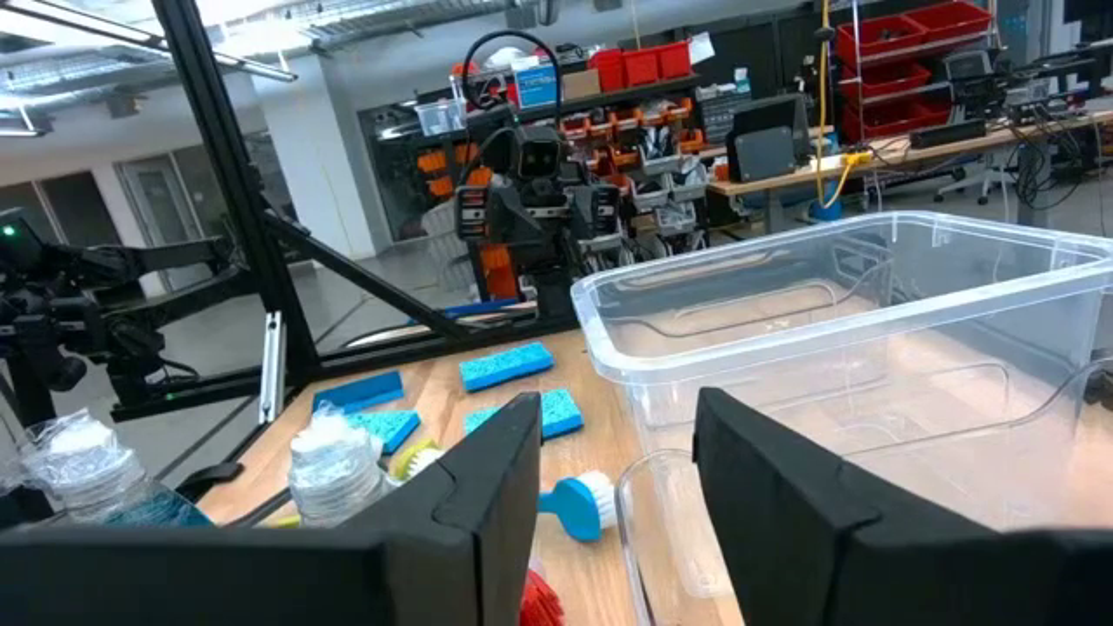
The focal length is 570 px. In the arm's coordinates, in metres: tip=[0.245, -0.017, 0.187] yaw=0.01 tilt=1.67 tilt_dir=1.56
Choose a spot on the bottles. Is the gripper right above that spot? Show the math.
Bottles: at (336, 473)
Where the gripper would land: below the image
Offset right in the image ≈ -0.100 m
Offset up in the image ≈ 0.079 m
Image right, in the arm's axes = (cos(yaw), sin(yaw)) = (cos(0.01), sin(0.01)) = (1.000, 0.010)
Image up, in the arm's axes = (-sin(yaw), cos(yaw)) = (-0.010, 1.000)
Move = offset right * image right + offset up * image up = -0.100 * (1.000, 0.010) + 0.079 * (-0.010, 1.000) = (-0.101, 0.078) m
Target = tip + move = (0.245, -0.017) + (-0.101, 0.078) = (0.144, 0.061) m
Length of the move = sqrt((-0.101)^2 + 0.078^2) = 0.128 m
Lined up (within 0.02 m)? 0.128 >= 0.02, so no
